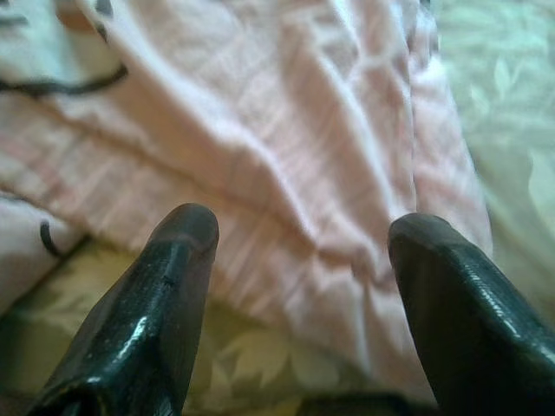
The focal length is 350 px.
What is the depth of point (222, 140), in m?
0.198
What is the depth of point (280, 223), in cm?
19.5
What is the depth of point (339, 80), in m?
0.223
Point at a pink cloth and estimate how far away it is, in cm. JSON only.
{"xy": [299, 117], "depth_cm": 22.0}
